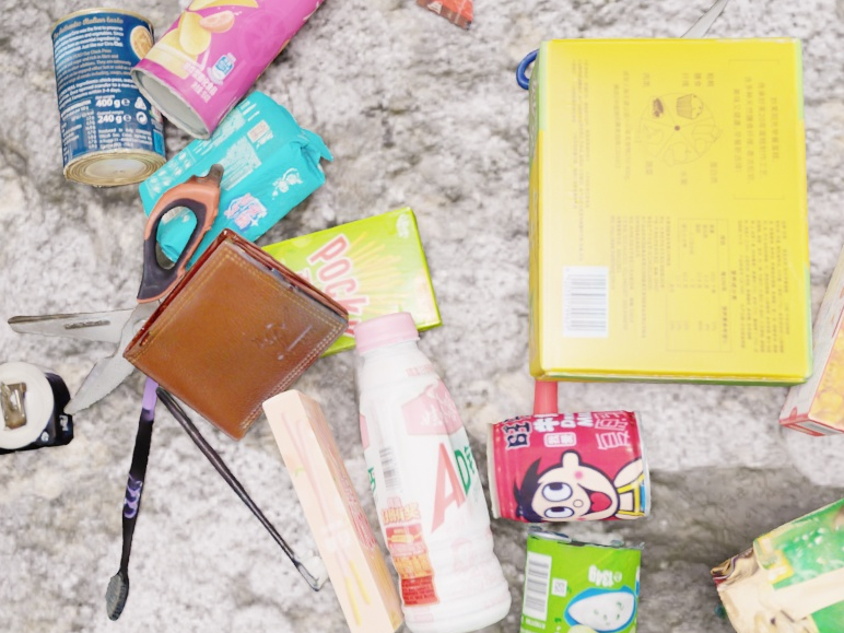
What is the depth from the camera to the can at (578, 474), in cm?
62.1
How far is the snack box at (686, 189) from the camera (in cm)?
62.3
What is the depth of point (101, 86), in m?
0.69
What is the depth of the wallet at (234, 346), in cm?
64.3
